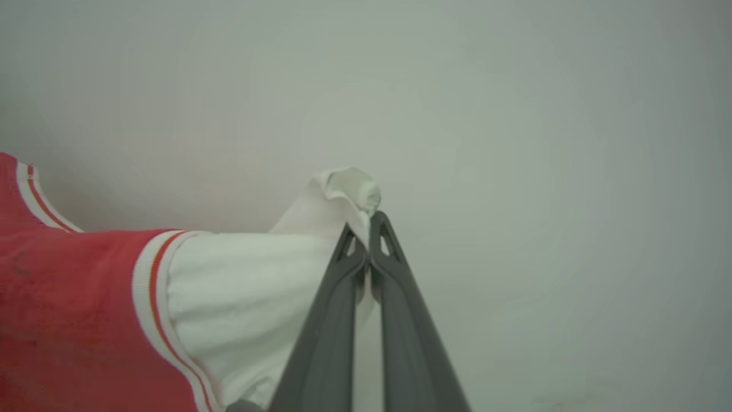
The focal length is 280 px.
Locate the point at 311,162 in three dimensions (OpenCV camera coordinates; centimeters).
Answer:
(-5.2, -4.0, 27.7)

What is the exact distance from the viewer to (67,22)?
23.6cm

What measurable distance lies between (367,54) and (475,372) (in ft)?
1.315

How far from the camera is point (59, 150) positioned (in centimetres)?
27.7

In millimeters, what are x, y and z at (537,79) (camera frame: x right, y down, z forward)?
(156, -110, 247)

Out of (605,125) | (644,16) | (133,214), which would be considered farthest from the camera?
(133,214)

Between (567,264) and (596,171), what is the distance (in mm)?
108

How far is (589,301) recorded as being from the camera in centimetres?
32.5

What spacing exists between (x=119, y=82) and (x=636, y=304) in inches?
24.33

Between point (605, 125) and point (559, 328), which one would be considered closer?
point (605, 125)

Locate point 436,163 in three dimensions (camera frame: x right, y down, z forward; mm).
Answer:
(71, -38, 276)

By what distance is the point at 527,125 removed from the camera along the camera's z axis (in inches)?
10.32

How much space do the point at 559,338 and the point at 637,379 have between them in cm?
15.1

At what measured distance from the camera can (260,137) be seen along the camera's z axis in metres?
0.270

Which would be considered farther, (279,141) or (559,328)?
(559,328)

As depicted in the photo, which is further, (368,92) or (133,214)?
(133,214)

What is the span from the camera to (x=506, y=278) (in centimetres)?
31.6

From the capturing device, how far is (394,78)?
252 millimetres

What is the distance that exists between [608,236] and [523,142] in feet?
0.496

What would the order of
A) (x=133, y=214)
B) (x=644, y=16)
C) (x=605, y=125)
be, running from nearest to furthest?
(x=644, y=16), (x=605, y=125), (x=133, y=214)

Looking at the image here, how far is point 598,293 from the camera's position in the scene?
1.052 feet

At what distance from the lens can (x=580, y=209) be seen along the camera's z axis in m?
0.287

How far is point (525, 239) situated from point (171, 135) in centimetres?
38.1
